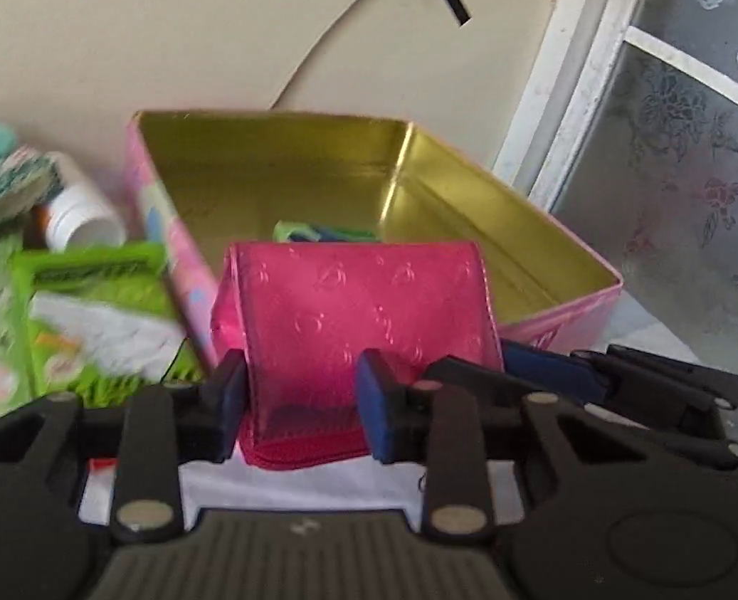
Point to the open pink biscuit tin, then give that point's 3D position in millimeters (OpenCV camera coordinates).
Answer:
(564,237), at (165, -48, 422)

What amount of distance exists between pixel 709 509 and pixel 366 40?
531mm

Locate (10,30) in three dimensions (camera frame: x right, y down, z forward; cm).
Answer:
(-28.0, -20.8, 30.8)

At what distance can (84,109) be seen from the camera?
1.283ft

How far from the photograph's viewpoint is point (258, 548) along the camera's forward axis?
5.9 cm

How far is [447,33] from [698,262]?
415 millimetres

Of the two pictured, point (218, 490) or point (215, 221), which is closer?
point (218, 490)

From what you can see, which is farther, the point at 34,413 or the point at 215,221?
the point at 215,221

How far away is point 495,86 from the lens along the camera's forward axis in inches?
25.36

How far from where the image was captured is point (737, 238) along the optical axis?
1.713ft

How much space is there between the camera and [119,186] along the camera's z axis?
16.31 inches

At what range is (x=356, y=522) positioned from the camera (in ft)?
0.21

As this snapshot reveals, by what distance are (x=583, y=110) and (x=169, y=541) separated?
2.403 feet

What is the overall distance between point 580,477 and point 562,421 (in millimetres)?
20

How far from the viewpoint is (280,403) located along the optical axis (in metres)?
0.14

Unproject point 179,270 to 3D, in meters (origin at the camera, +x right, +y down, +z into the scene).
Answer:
(-0.103, -0.015, 0.276)

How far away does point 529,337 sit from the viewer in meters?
0.31

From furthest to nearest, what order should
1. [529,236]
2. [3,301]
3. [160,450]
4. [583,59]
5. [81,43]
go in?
[583,59]
[529,236]
[81,43]
[3,301]
[160,450]
